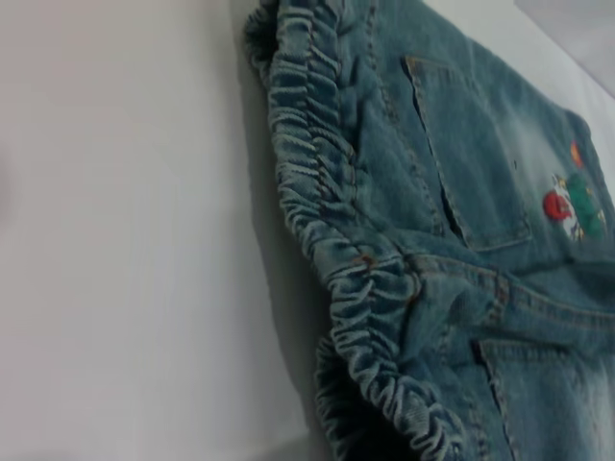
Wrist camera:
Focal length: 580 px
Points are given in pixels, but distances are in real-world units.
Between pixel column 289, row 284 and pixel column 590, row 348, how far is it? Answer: About 239 millimeters
